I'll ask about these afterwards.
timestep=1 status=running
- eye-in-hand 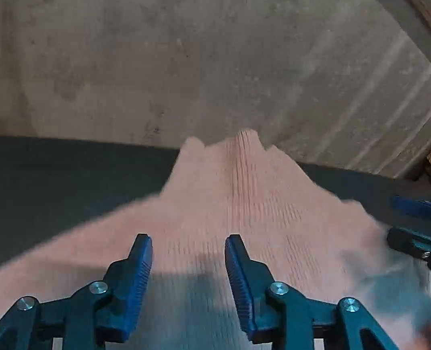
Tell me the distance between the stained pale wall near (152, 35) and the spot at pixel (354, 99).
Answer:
0.422 metres
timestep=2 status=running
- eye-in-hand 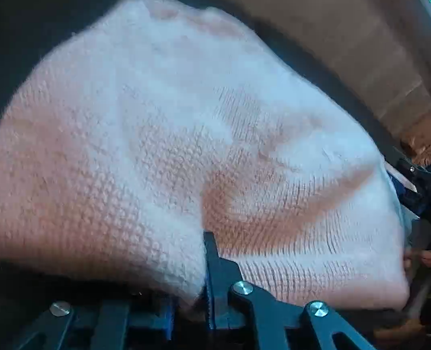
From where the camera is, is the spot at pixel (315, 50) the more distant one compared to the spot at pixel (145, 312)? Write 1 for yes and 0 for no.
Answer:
1
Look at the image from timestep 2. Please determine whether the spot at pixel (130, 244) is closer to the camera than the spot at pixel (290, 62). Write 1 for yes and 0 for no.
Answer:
1
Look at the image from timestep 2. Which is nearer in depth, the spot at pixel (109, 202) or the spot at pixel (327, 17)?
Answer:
the spot at pixel (109, 202)
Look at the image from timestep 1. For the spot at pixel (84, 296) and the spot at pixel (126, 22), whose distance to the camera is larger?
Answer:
the spot at pixel (126, 22)
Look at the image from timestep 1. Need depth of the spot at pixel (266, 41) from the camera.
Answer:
0.345 metres
